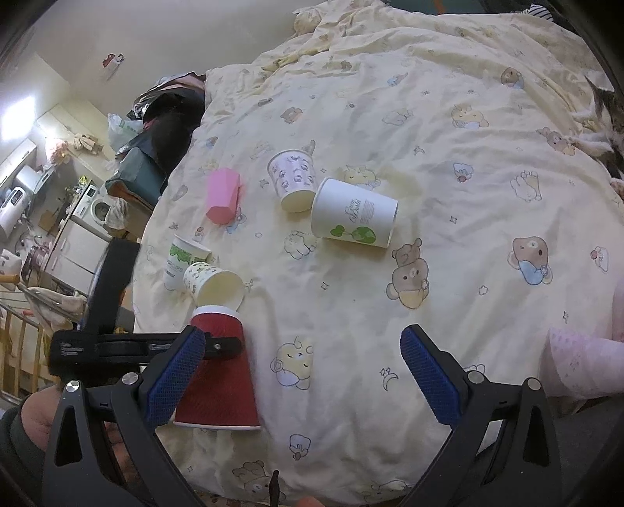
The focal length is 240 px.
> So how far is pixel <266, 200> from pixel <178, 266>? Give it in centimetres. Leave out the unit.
18.2
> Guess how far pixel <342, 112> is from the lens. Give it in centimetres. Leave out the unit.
38.4
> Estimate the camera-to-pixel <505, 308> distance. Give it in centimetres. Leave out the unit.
14.7
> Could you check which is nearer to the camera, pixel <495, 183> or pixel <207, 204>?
pixel <495, 183>
